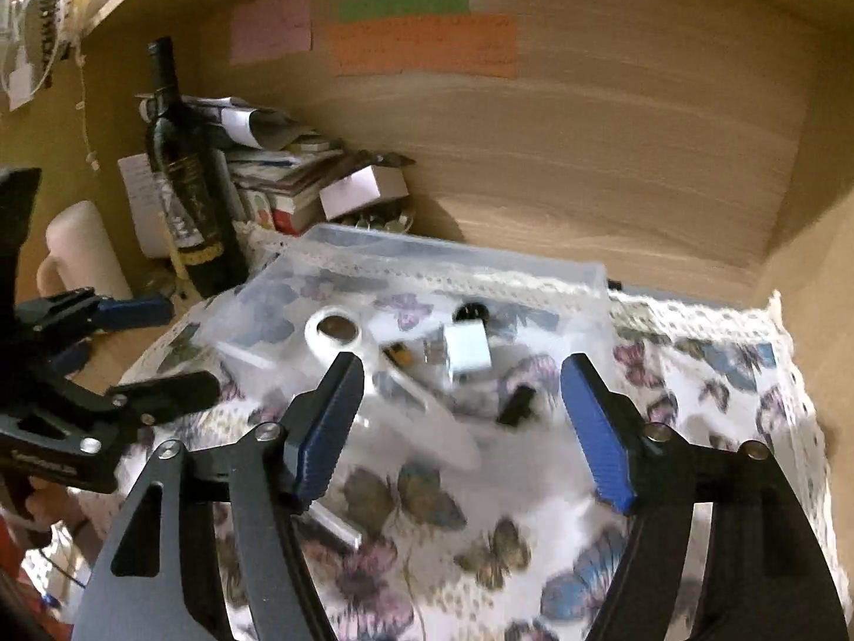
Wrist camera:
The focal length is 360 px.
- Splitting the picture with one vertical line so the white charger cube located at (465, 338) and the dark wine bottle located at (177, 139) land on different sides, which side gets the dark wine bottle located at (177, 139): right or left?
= left
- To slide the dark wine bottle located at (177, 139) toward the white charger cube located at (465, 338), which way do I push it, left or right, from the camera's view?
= right
